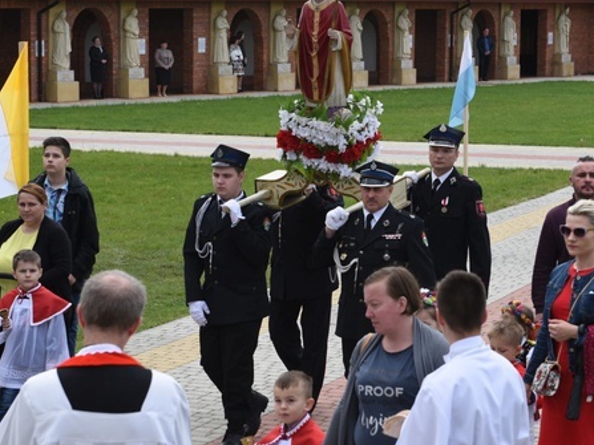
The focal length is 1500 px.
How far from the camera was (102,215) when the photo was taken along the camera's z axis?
63.8 feet

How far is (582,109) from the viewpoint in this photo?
38.8m

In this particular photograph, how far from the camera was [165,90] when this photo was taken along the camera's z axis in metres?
44.0

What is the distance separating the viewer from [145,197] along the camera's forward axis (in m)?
21.2

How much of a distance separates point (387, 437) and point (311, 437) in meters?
0.99

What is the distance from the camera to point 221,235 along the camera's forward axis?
946 centimetres

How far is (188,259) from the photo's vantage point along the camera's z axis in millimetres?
9582

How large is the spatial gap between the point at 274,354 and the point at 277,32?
35.0 m

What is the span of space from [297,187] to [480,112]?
2914 centimetres

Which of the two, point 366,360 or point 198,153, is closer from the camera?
point 366,360

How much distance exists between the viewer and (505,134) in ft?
104

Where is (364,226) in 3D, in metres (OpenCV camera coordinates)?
(0.41, 0.02, 9.02)

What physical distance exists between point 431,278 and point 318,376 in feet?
4.16

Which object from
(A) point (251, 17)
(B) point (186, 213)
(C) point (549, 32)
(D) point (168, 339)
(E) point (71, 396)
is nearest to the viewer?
(E) point (71, 396)

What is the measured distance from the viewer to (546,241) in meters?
9.50

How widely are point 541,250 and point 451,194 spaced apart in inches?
36.5

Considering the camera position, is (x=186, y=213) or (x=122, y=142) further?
(x=122, y=142)

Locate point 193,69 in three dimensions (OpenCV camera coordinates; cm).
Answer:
(-307, -453, 4444)

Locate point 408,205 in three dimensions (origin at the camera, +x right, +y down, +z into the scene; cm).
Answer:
(77, -12, 1041)

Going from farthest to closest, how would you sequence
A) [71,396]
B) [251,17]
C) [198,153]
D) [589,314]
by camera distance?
[251,17]
[198,153]
[589,314]
[71,396]

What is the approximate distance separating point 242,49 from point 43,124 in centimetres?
1523

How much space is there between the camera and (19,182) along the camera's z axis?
11.6 meters

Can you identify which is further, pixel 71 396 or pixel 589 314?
pixel 589 314
